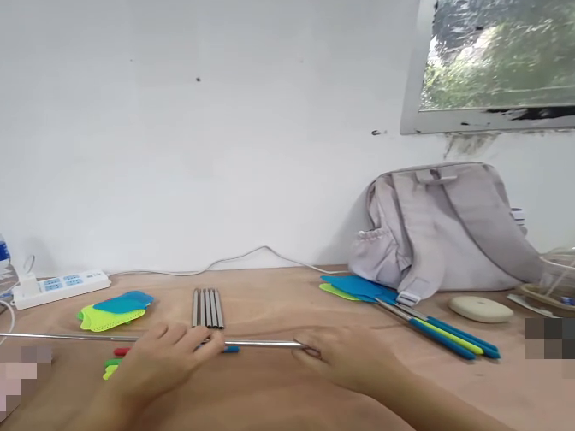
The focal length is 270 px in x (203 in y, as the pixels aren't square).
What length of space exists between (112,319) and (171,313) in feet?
0.35

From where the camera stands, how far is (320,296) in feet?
1.98

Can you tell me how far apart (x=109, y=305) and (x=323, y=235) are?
1.851ft

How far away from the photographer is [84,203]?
54.8 centimetres

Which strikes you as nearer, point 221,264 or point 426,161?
point 221,264

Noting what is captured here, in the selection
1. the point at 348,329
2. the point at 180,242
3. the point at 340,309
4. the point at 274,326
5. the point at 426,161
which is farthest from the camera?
the point at 426,161

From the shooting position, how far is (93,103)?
52.2 centimetres

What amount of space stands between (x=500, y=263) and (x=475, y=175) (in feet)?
0.83

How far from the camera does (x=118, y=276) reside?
61.3 cm

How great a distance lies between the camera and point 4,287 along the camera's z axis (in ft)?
1.49

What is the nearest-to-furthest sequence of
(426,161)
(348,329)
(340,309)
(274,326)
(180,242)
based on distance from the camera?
(348,329), (274,326), (340,309), (180,242), (426,161)

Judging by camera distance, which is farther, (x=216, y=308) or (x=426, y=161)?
(x=426, y=161)

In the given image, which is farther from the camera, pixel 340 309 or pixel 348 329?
pixel 340 309

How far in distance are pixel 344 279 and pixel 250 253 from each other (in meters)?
0.23

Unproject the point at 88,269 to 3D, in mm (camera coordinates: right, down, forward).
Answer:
(-514, 186, 595)

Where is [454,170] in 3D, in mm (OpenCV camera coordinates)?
(348, -128, 762)

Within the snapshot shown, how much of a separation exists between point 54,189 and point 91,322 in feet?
1.37

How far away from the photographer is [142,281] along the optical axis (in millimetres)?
598

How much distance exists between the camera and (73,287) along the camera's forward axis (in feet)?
1.64

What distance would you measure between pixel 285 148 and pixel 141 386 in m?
0.64

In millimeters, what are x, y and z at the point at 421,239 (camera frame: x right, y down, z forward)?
(257, 68, 663)

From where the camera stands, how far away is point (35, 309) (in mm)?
416

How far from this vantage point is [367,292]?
61.7 cm
